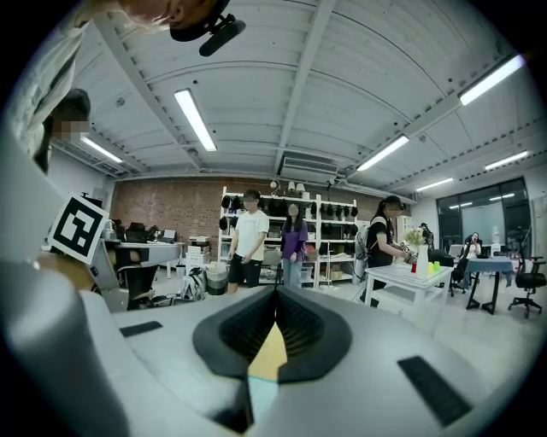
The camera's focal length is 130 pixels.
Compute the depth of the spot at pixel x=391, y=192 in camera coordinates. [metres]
It's about 3.54 m away.
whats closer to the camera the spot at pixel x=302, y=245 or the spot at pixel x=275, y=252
The spot at pixel x=302, y=245 is nearer the lens.
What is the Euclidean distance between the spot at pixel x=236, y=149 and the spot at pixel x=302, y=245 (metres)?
roughly 2.45 m
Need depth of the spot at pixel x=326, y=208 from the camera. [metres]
It's roughly 2.69 m from the lens.
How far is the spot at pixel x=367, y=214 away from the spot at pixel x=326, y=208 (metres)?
Close to 1.93 m.
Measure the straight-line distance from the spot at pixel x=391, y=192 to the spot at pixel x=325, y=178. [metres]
approx 2.73 m
